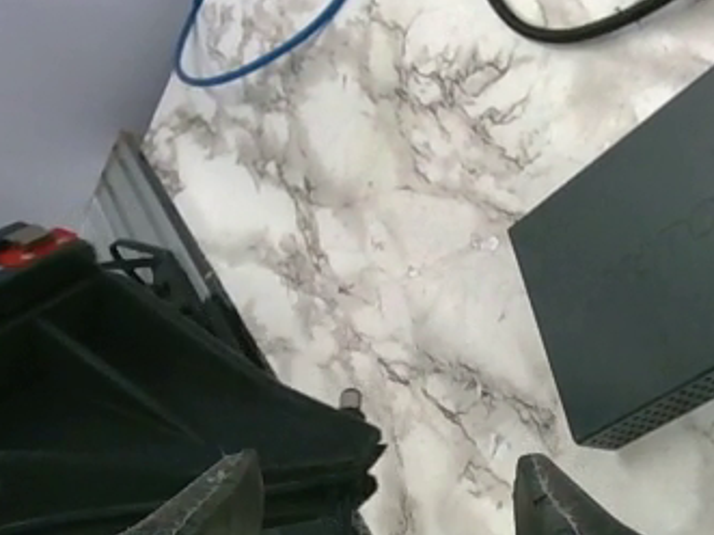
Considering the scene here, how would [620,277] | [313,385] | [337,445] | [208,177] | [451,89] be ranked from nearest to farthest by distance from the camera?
[337,445] < [620,277] < [451,89] < [313,385] < [208,177]

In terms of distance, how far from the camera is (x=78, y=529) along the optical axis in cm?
16.8

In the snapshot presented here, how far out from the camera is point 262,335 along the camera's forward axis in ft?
1.802

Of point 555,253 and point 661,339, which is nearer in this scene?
point 661,339

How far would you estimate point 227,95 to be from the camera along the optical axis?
2.193 feet

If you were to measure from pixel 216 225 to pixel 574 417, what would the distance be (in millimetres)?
386

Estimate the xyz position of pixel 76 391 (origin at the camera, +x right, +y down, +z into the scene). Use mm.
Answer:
(-61, 27, 187)

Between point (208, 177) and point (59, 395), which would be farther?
point (208, 177)

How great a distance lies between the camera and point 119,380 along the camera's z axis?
0.184m

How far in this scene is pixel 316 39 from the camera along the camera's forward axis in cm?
57.7

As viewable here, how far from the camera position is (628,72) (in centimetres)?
35.9

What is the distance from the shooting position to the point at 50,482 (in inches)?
6.34

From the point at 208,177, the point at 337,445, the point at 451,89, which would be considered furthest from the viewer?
the point at 208,177

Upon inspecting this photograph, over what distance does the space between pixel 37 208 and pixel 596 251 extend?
2.135ft

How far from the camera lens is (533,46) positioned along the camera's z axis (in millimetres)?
409

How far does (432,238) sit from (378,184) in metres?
0.063

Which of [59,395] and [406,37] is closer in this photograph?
[59,395]

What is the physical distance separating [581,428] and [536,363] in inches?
2.40

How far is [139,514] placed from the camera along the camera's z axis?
0.169 meters

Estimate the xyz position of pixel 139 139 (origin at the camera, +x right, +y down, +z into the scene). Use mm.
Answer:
(-200, -117, 816)

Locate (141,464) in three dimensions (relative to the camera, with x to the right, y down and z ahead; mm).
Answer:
(-42, 39, 166)

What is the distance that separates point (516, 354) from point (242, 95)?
35.7 cm

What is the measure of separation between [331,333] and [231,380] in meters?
0.293
